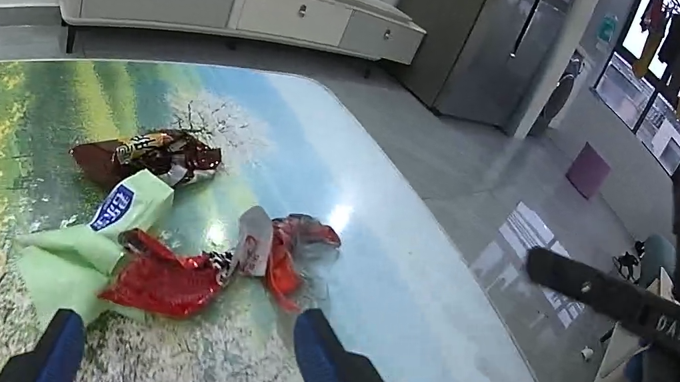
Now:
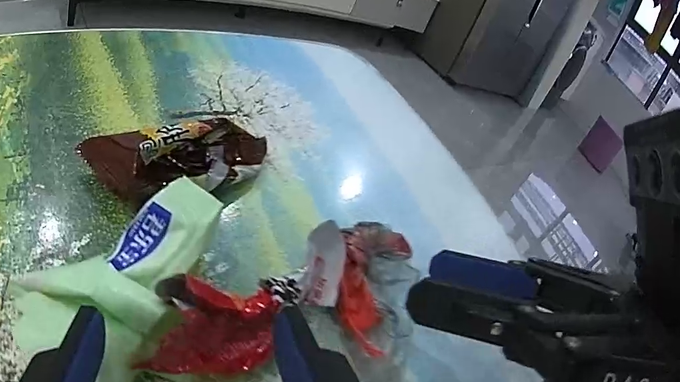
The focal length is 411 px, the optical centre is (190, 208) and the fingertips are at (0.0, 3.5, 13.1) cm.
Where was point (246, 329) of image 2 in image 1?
[187, 281]
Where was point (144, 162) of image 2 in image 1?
[119, 162]
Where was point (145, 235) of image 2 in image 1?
[114, 208]
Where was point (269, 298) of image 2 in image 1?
[207, 262]
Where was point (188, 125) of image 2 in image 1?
[155, 136]
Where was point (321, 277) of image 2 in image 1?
[254, 253]
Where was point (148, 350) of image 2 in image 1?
[110, 284]
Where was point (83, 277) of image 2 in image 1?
[68, 235]
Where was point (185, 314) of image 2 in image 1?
[138, 256]
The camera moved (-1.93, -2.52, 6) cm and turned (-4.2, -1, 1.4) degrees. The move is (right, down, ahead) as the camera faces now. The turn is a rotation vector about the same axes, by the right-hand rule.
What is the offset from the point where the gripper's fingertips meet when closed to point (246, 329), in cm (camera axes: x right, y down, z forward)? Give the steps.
Same point in image 1: (187, 281)
Lens distortion: small
With the camera's turn undone = (187, 281) rotated by (4.2, 1, -1.4) degrees = (196, 250)
Parallax in y = 250 - 329 = -79 px
Pixels from centre = 250 - 208 = 42 px
Depth = (focal length × move down - pixels from centre × move ahead) / parallax = (411 × (-2.52) - 42 × 6) / (-79) = (-1035.72 - 252) / (-79) = -1287.72 / (-79) = 16.3 cm
Right of the camera ≈ 2.3 cm
Down from the camera ≈ 5.0 cm
Offset = (right, down, depth) - fingertips = (2.3, 5.0, 16.3) - (0.0, 3.5, 13.1) = (2.3, 1.5, 3.2) cm
Would the fingertips close on that exact spot? no
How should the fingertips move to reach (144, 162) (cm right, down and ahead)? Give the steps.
Same point in image 1: (119, 162)
Lens distortion: small
With the camera's turn undone = (119, 162) rotated by (4.2, 1, -1.4) degrees = (124, 133)
Parallax in y = 133 - 162 = -29 px
Pixels from centre = 133 - 208 = -75 px
Depth = (focal length × move down - pixels from centre × move ahead) / parallax = (411 × (-2.52) - (-75) × 6) / (-29) = (-1035.72 - (-450)) / (-29) = -585.72 / (-29) = 20.2 cm
Right of the camera = (x - centre x) × depth / focal length = (144 - 190) × 20.2 / 411 = -2.3 cm
Down from the camera = (y - centre y) × depth / focal length = (162 - 208) × 20.2 / 411 = -2.3 cm
Offset = (right, down, depth) - fingertips = (-2.3, -2.3, 20.2) - (0.0, 3.5, 13.1) = (-2.3, -5.8, 7.1) cm
Would the fingertips close on that exact spot? no
